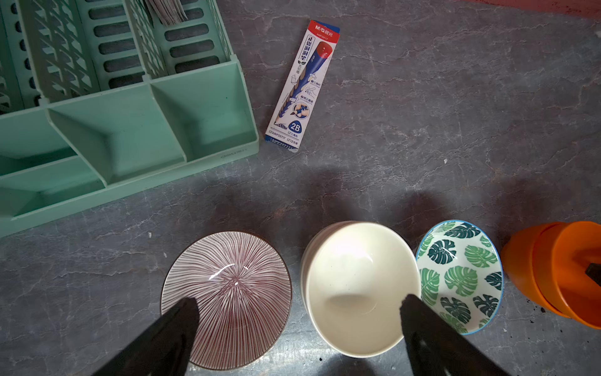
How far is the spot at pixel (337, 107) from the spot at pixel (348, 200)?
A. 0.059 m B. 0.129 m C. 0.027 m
B
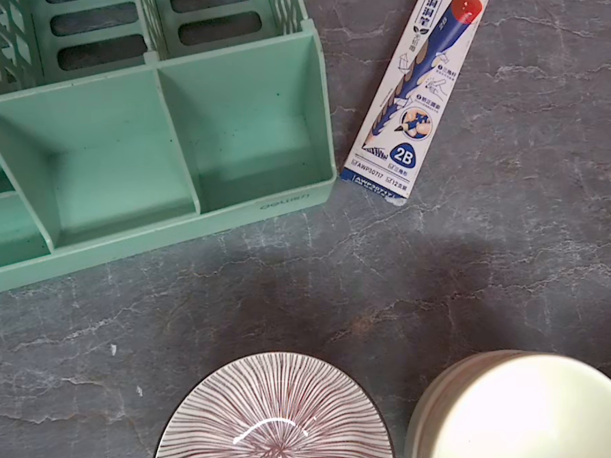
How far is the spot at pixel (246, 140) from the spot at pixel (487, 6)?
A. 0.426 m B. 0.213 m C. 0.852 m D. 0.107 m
B
